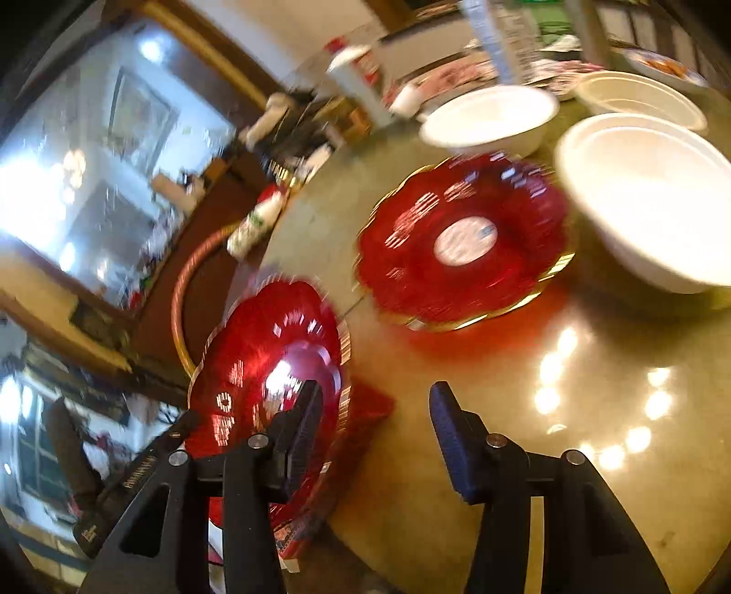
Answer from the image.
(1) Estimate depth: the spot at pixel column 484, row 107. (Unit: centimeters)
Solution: ~23.7 centimeters
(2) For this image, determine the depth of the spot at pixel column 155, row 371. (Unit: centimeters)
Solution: ~89.7 centimeters
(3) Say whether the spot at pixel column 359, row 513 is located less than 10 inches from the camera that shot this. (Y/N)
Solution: Y
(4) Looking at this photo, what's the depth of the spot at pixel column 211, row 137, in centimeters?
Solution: ~102.5 centimeters
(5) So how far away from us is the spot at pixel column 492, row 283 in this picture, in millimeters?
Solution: ~170 millimeters
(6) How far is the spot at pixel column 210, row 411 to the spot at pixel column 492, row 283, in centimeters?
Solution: ~26.7 centimeters
